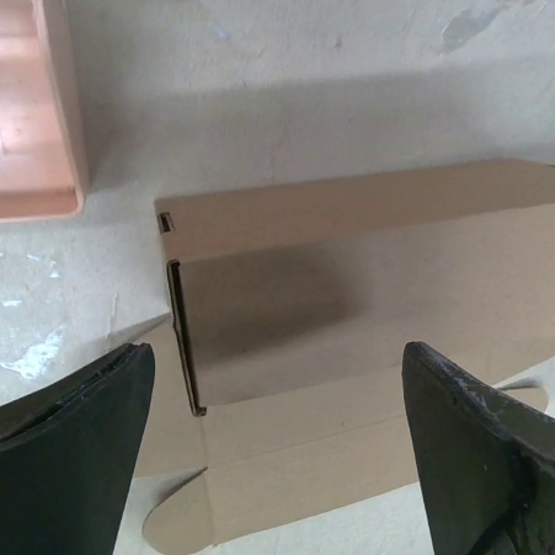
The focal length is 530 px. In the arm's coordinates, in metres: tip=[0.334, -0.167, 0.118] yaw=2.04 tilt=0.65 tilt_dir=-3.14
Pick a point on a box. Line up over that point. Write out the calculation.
Box: at (485, 256)
Spot straight below the gripper: (264, 338)
Error right in the picture ≈ 0.073 m
Error up in the picture ≈ 0.022 m
Picture right, in the arm's axes = (cos(yaw), sin(yaw)) = (cos(2.04), sin(2.04)) = (-0.452, 0.892)
Picture up, in the arm's axes = (-sin(yaw), cos(yaw)) = (-0.892, -0.452)
Move = error right · picture right + error up · picture up = 0.073 · (-0.452, 0.892) + 0.022 · (-0.892, -0.452) = (-0.053, 0.055) m
Goal = tip + move = (0.334, -0.167) + (-0.053, 0.055) = (0.281, -0.112) m
Length of the move = √((-0.053)² + 0.055²) = 0.076 m
Lined up before moving (within 0.02 m)? 0.076 ≥ 0.02, so no
